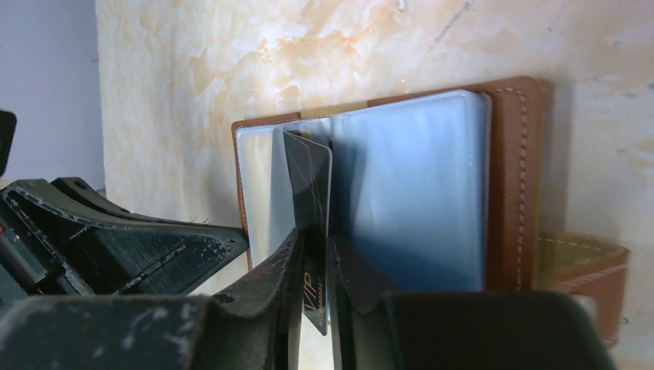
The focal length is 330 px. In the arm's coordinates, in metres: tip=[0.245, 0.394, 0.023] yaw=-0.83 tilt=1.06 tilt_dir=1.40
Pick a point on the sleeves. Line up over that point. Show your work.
Sleeves: pixel (416, 185)
Spot straight below the gripper: (334, 229)
Error right in the image ≈ 0.052 m
Error up in the image ≈ 0.026 m
Image right, in the arm's axes = (cos(yaw), sin(yaw)) = (cos(-0.83), sin(-0.83)) = (0.675, -0.738)
Image up, in the arm's axes = (-sin(yaw), cos(yaw)) = (0.738, 0.675)
Move = error right × image right + error up × image up = 0.052 × (0.675, -0.738) + 0.026 × (0.738, 0.675) = (0.054, -0.021) m
Target = tip + move = (0.245, 0.394) + (0.054, -0.021) = (0.299, 0.373) m
Length of the move = √(0.054² + (-0.021)²) = 0.058 m
Lined up before the move (within 0.02 m)? 0.058 ≥ 0.02, so no
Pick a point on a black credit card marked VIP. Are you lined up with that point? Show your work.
Black credit card marked VIP: pixel (308, 177)
Spot straight below the gripper: (334, 229)
Error right in the image ≈ 0.004 m
Error up in the image ≈ 0.025 m
Image right, in the arm's axes = (cos(yaw), sin(yaw)) = (cos(-0.83), sin(-0.83)) = (0.675, -0.738)
Image up, in the arm's axes = (-sin(yaw), cos(yaw)) = (0.738, 0.675)
Move = error right × image right + error up × image up = 0.004 × (0.675, -0.738) + 0.025 × (0.738, 0.675) = (0.021, 0.014) m
Target = tip + move = (0.245, 0.394) + (0.021, 0.014) = (0.266, 0.408) m
Length of the move = √(0.021² + 0.014²) = 0.025 m
Lined up (within 0.02 m)? 0.025 ≥ 0.02, so no
